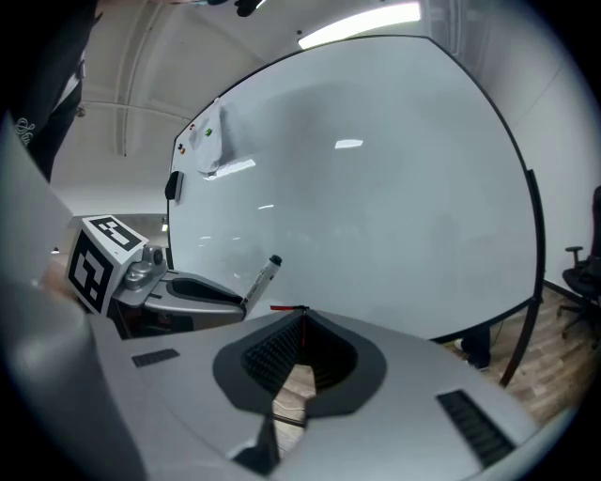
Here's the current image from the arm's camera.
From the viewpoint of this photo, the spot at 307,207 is 0.27 m away.
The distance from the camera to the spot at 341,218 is 0.25 m.
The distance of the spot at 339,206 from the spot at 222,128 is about 0.47 m.
